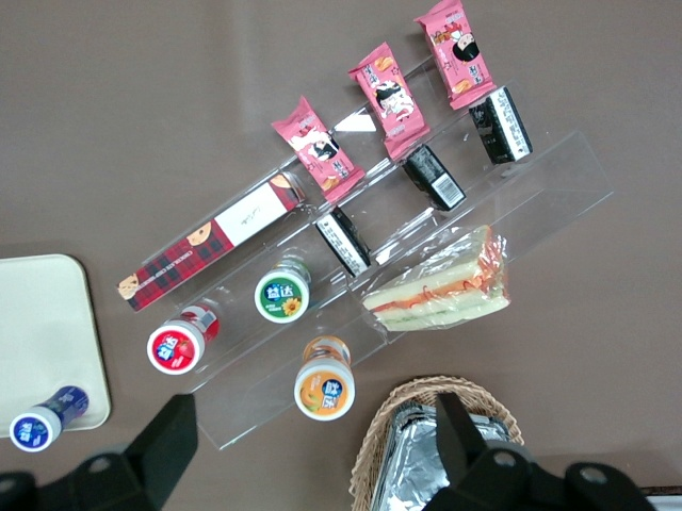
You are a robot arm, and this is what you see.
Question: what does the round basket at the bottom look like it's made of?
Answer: it seems to be made of woven wicker or a similar natural fiber.

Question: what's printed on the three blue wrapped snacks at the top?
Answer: those wrappers are pink, not blue

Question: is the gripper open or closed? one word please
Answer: open

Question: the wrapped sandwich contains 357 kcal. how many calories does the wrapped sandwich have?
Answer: 357 kcal

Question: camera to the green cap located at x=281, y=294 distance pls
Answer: 41.8 centimetres

